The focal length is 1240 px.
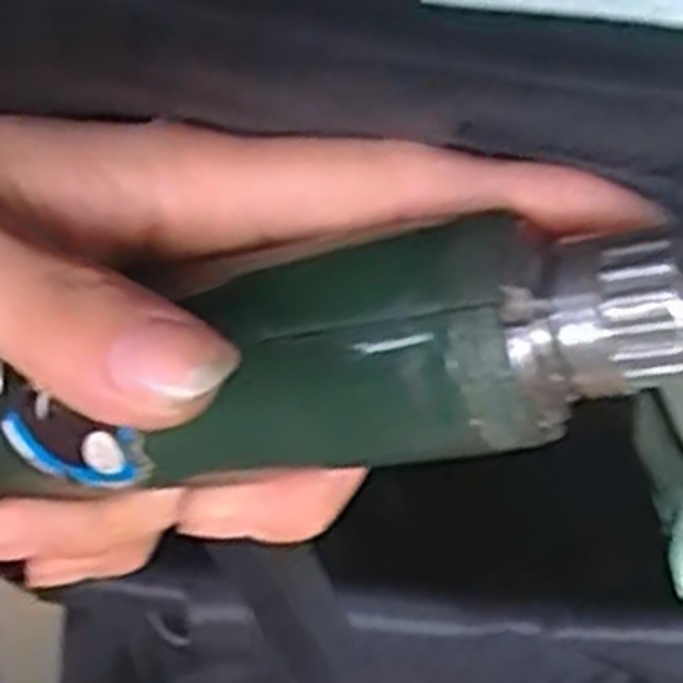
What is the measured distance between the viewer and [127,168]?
8.69 inches

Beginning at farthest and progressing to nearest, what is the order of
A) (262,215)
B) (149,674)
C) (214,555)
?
1. (149,674)
2. (214,555)
3. (262,215)

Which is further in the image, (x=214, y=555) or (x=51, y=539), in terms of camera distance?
(x=214, y=555)

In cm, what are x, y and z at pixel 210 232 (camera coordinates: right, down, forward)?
(-2.4, -2.0, 22.4)

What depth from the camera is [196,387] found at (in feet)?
0.596

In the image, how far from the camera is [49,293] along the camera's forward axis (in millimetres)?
193

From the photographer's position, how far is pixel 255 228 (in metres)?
0.223

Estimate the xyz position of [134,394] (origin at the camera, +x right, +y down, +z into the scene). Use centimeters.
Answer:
(-3.0, 0.8, 18.3)

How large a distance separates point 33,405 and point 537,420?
0.090 meters

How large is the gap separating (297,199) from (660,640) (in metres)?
0.260

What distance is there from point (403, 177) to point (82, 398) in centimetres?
6.9

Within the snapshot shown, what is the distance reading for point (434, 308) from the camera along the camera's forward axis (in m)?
0.194

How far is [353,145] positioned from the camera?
22.2cm

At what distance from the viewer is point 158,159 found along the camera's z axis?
0.221m

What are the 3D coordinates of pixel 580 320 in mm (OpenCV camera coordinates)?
(38, -3, 196)

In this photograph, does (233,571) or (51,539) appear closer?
(51,539)

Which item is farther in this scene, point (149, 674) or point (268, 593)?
point (149, 674)

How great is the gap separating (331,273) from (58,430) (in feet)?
0.189

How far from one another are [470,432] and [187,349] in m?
0.049

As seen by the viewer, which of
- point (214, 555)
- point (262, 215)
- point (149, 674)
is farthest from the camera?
point (149, 674)

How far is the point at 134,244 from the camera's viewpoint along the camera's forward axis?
225mm

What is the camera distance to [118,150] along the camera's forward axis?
0.222 metres
